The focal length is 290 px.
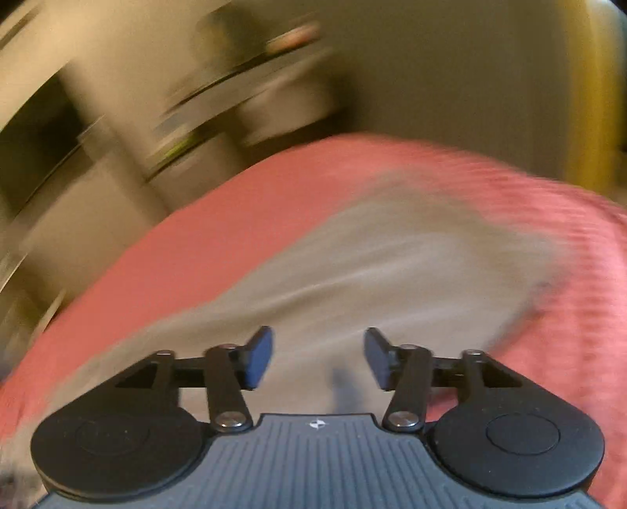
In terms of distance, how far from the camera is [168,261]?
0.471 m

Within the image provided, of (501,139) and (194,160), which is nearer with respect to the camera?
(501,139)

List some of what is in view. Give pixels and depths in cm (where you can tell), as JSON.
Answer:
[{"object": "pants", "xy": [372, 266]}, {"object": "bedspread", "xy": [219, 219], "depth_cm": 50.2}]

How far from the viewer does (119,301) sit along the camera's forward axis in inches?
17.99

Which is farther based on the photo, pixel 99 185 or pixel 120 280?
pixel 99 185

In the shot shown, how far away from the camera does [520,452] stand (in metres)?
0.039

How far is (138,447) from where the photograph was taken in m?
0.040

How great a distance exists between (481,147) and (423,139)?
1.011 feet

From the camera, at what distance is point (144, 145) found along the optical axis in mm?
1477

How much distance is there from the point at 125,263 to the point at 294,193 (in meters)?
0.434

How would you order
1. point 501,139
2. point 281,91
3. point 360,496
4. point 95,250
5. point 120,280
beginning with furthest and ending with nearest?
point 95,250
point 281,91
point 501,139
point 120,280
point 360,496

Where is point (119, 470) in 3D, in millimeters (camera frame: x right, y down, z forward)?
(-37, 37, 33)

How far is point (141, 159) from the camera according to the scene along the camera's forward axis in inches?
59.34

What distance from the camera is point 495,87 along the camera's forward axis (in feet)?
2.073

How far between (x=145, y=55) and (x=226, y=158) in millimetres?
947

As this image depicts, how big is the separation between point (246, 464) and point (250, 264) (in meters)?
0.335

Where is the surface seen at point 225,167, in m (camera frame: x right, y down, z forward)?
(-0.558, -0.559, 1.510)

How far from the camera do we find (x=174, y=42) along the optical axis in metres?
1.210
